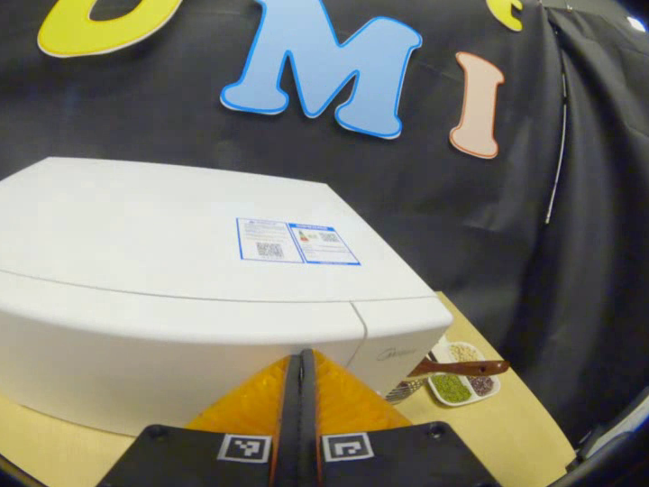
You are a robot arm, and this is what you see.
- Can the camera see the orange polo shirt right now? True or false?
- False.
- need distance the surface at (x=203, y=281) to the surface at (x=166, y=310)
Tell me briefly.
- Roughly 1.3 in.
- Relative to the camera, is the white microwave located at (x=143, y=296) farther off than the surface at (x=118, y=120)? True or false?
- False.
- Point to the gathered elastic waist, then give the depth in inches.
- I'd need a view that shows the gathered elastic waist, and this one doesn't.
